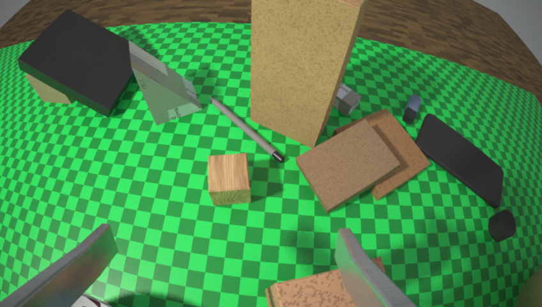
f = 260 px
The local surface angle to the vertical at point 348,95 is 90°.
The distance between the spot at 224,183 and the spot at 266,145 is 0.075 m.
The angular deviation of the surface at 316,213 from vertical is 90°.
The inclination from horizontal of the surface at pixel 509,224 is 0°.
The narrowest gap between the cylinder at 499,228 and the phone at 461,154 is 0.010 m.
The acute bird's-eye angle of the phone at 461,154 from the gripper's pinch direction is 39°.
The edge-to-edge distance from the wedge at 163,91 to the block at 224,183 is 0.088 m.
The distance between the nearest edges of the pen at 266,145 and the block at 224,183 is 0.029 m.
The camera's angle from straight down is 32°.
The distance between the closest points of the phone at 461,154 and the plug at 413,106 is 0.015 m.
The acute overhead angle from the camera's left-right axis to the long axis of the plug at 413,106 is 55°.
